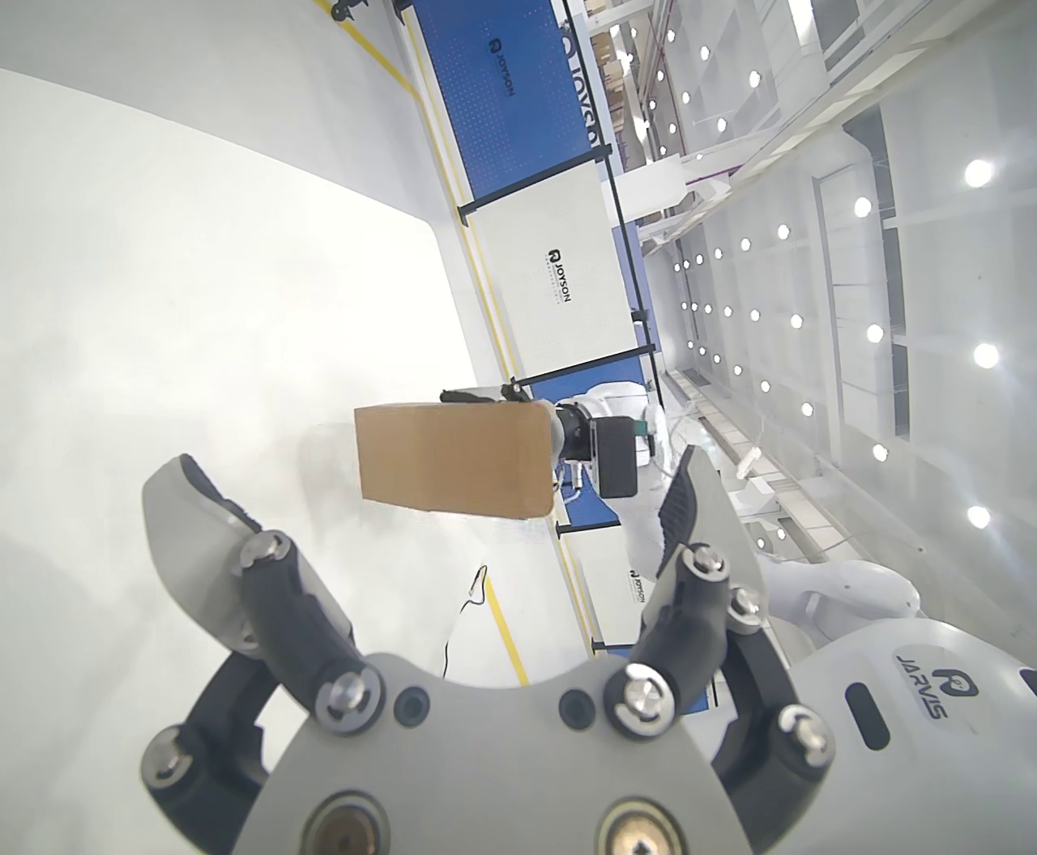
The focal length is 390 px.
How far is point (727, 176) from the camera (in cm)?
501.9
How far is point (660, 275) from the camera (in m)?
6.511
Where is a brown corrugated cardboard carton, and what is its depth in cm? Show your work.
Location: (463, 458)
Opposite edges: (453, 404), (455, 512)
Apparent span = √((455 − 453)² + (512 − 404)²) = 108 px
Actual span ≈ 8.4 cm
Distance from the camera = focal length × actual span / apparent span = 390 × 8.4 / 108 = 30.3 cm
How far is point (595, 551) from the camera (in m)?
3.519
